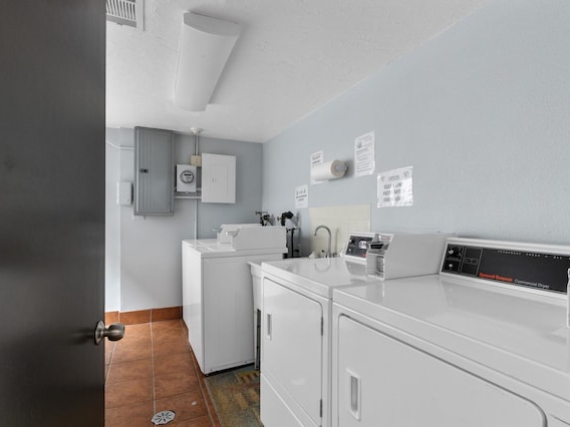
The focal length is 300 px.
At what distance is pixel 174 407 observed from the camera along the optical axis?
6.71 ft

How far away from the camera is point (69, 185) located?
2.08ft

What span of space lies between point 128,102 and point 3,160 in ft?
8.72

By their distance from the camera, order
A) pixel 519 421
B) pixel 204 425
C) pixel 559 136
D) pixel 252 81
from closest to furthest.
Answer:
pixel 519 421 < pixel 559 136 < pixel 204 425 < pixel 252 81

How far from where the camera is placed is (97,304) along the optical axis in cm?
88

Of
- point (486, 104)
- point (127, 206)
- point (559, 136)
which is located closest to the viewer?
point (559, 136)

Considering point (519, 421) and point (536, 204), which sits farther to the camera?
point (536, 204)

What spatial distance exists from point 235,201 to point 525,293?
3.29 metres

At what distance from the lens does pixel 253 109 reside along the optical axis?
2.82 meters

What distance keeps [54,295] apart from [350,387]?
959 millimetres

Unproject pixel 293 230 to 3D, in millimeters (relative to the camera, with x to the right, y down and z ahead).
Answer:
(91, 171, 3087)

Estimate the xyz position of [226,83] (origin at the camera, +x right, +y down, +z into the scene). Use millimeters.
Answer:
(-440, -980, 2271)

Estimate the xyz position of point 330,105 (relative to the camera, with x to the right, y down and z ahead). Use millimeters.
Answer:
(394, -924, 2554)

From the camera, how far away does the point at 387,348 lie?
2.99 ft

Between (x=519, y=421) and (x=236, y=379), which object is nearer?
(x=519, y=421)

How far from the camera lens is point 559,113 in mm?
1121

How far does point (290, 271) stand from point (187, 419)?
126cm

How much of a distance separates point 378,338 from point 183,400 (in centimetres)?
180

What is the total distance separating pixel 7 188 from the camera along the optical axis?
423 millimetres

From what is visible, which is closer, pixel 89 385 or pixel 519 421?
pixel 519 421

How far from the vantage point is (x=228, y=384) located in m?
2.30

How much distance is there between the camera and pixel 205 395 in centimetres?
218

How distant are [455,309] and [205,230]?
332cm
